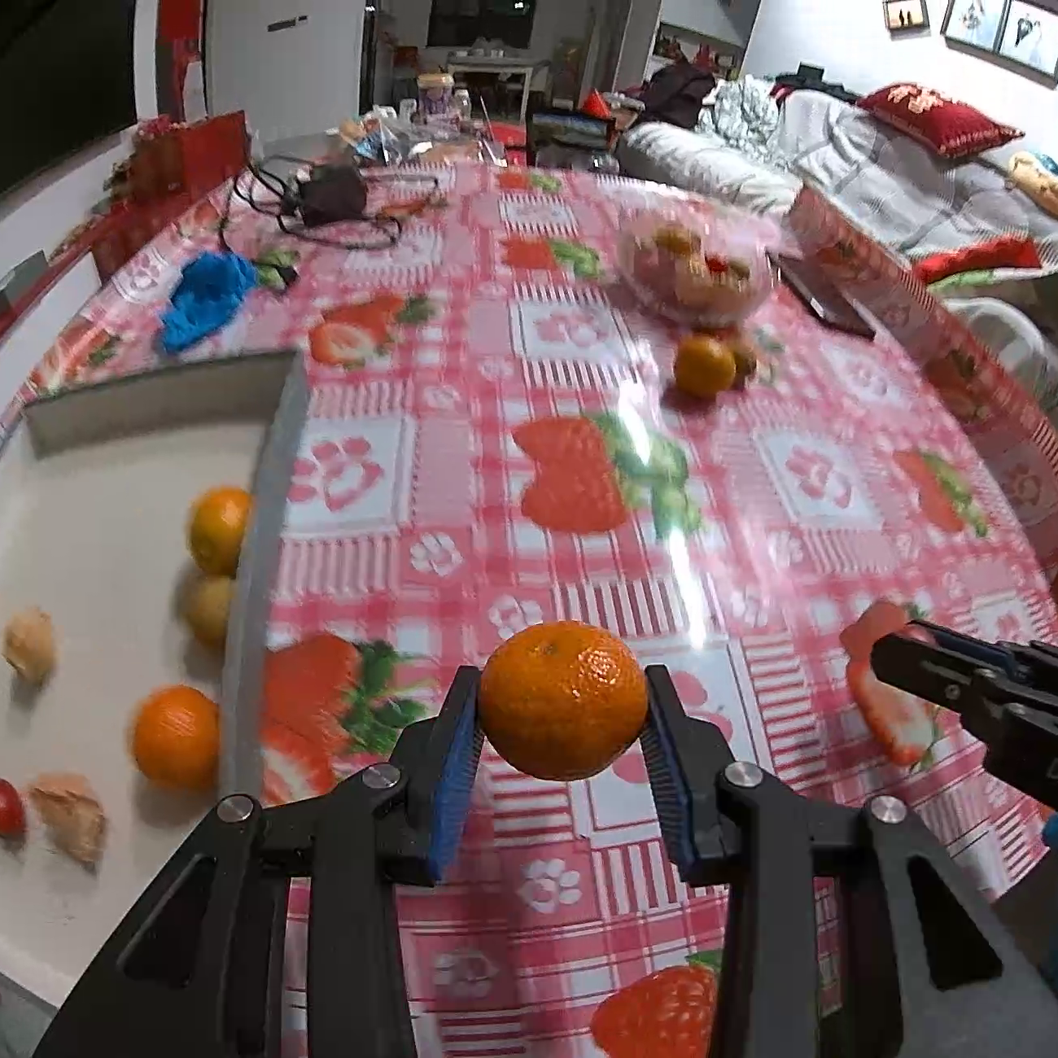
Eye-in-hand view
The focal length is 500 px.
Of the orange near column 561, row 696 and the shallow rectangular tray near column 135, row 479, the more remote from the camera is the shallow rectangular tray.
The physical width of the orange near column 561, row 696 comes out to 4 cm.
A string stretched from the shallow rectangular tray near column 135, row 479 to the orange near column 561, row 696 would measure 24 cm.
